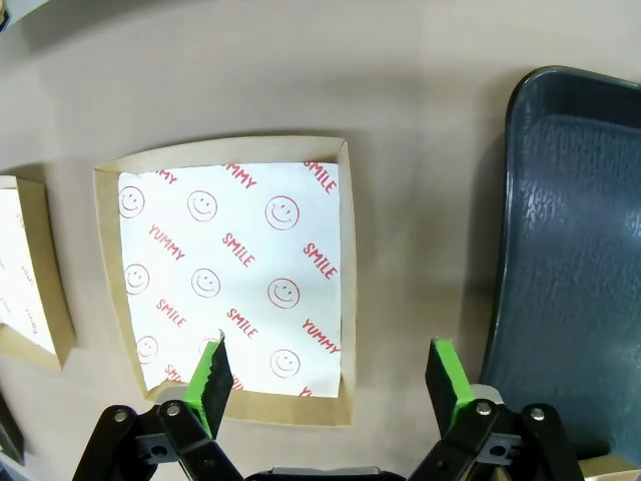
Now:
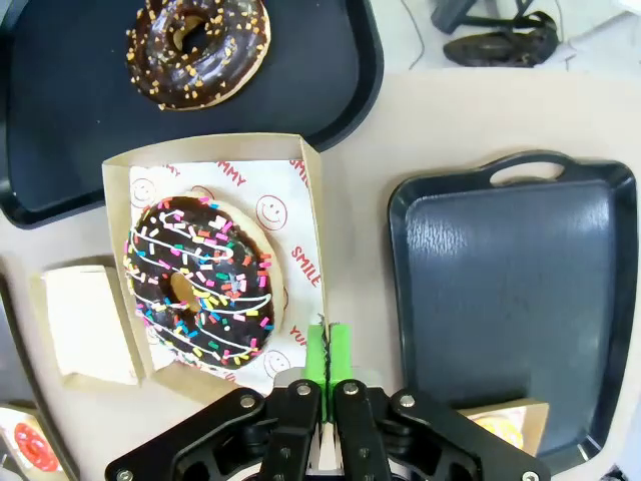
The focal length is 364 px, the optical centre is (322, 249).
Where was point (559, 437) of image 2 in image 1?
out of view
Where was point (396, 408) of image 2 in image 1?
on the gripper
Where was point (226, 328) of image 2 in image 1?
out of view
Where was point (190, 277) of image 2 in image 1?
out of view
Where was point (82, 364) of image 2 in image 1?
[11, 316]
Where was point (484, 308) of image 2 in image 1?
[608, 323]
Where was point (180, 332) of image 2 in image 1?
out of view
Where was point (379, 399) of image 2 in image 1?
on the gripper
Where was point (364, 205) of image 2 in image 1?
[453, 108]
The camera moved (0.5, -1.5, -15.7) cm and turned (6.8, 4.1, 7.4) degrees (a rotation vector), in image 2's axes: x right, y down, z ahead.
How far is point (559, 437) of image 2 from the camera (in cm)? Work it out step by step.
In image 1: out of view, so can't triangulate
Estimated depth ≈ 35.7 cm
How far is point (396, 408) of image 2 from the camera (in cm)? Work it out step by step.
In image 1: it moves with the camera, so can't triangulate
Estimated depth ≈ 9.5 cm
